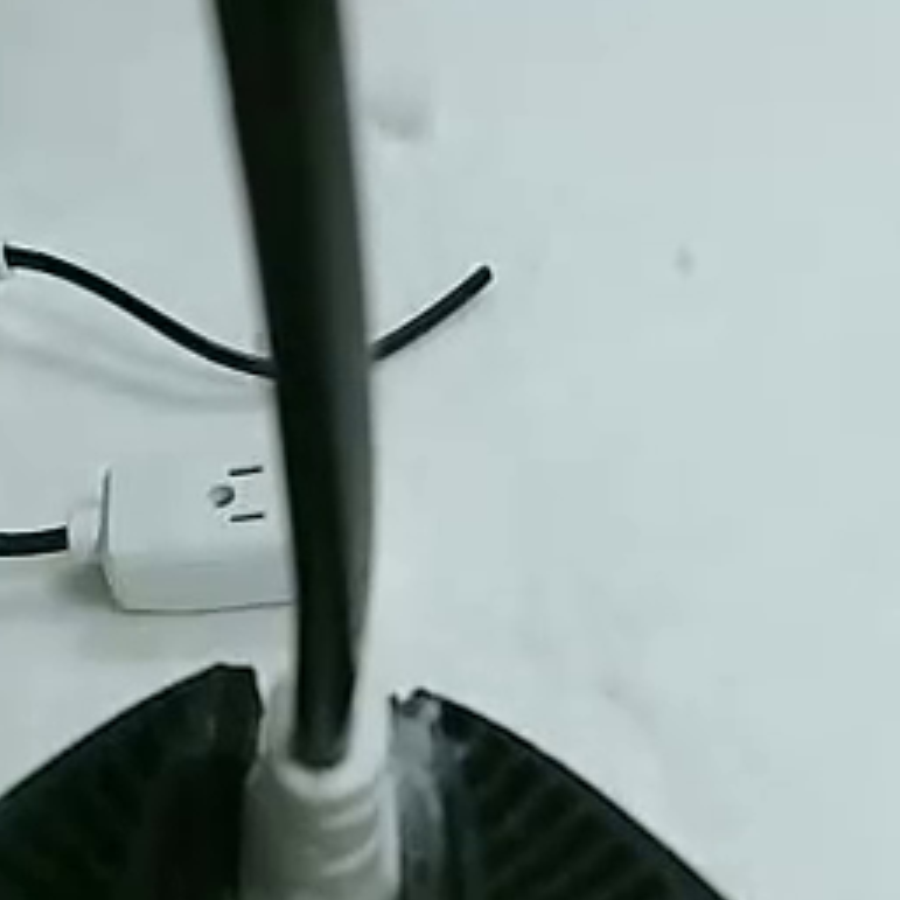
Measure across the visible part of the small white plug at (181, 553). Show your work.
Actual size ~ 3.1 cm
Edges: (177, 458), (184, 612)
Size in pixels = sqrt((184 - 177)**2 + (612 - 458)**2) = 154 px
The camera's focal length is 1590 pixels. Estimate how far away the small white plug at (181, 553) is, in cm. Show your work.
Distance = focal length * actual size / size in pixels = 1590 * 3.1 / 154 = 32.0 cm
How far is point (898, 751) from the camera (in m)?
0.292
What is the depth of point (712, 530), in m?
0.327
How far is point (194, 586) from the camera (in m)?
0.317
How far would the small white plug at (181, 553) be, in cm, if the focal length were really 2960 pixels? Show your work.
Distance = focal length * actual size / size in pixels = 2960 * 3.1 / 154 = 59.6 cm
